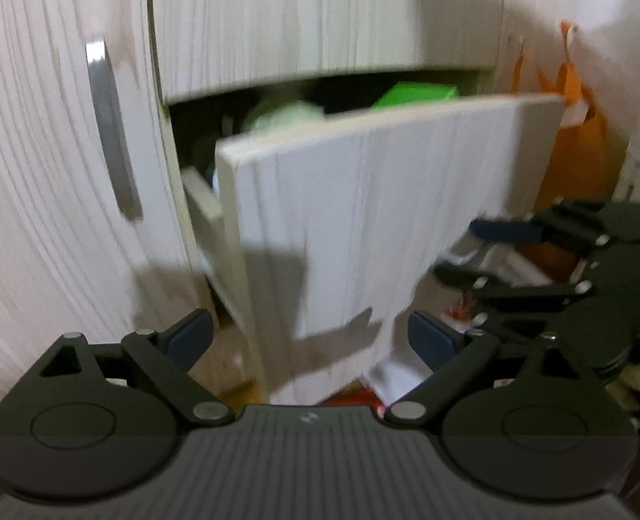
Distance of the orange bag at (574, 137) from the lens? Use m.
0.293

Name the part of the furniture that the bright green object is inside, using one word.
drawer

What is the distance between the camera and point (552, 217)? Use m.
0.177

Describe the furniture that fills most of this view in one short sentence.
It is a pale wood-grain cabinet with a drawer pulled open.

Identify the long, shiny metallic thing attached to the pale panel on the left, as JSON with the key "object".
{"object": "handle"}

